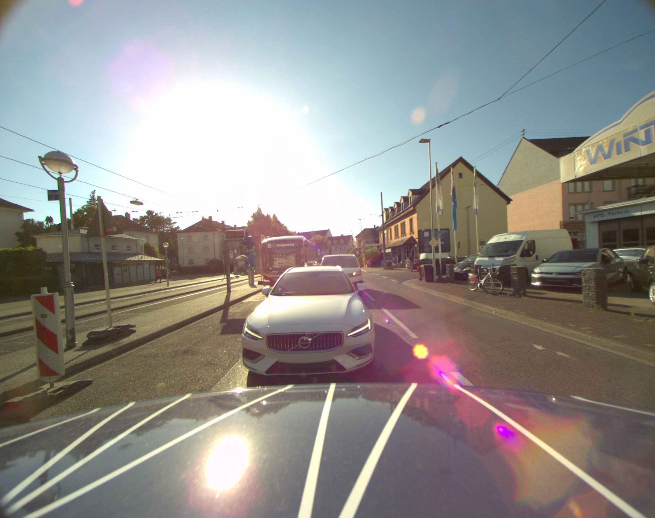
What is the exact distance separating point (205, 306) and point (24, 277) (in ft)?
70.4

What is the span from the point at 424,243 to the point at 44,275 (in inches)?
1425

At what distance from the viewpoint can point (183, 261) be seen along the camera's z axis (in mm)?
59861

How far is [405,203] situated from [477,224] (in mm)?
9378

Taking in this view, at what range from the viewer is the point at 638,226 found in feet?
45.2

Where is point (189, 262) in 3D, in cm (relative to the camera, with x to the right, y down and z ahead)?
(-3371, 81, 5964)

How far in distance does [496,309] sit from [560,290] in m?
3.48

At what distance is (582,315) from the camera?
19.0ft

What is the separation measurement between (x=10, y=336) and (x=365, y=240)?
71.5 metres

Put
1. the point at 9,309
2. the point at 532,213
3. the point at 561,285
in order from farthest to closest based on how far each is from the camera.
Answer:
1. the point at 532,213
2. the point at 9,309
3. the point at 561,285

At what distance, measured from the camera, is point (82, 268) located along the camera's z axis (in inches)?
972

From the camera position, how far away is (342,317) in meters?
3.38

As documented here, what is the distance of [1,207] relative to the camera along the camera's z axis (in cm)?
3075

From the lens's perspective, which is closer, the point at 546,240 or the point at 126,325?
the point at 126,325

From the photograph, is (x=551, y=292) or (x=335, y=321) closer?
(x=335, y=321)

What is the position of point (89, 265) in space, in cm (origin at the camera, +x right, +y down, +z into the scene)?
(-2437, 75, 2522)

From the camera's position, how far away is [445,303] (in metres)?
8.76

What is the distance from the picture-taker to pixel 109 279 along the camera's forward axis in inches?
1018

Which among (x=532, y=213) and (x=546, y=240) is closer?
(x=546, y=240)

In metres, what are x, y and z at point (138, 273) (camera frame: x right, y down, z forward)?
(-22.47, 1.77, 29.26)

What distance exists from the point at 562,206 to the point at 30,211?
68.5m

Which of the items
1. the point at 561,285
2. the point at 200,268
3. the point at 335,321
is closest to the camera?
the point at 335,321

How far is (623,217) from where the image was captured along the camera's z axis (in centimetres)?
1431
